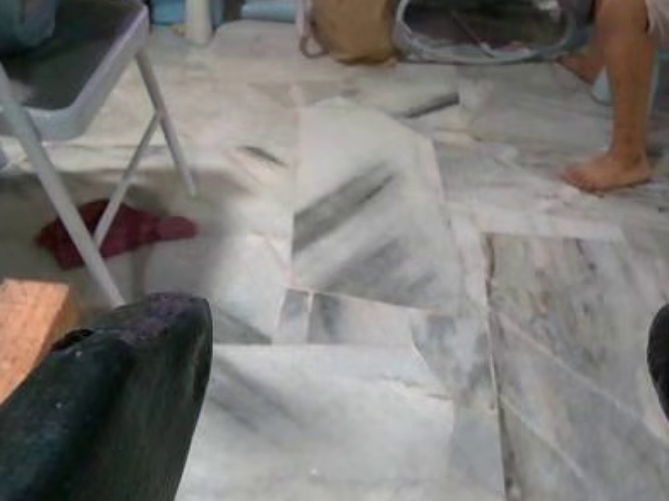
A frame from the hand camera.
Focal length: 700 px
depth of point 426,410 1.04 m
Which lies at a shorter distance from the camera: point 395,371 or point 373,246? Point 395,371
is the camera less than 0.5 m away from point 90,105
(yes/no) No
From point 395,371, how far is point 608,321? 0.41 m
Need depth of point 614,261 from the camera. 1.33 m
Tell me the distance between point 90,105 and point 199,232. 0.44 m
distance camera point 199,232 1.32 m
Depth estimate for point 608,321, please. 1.20 m
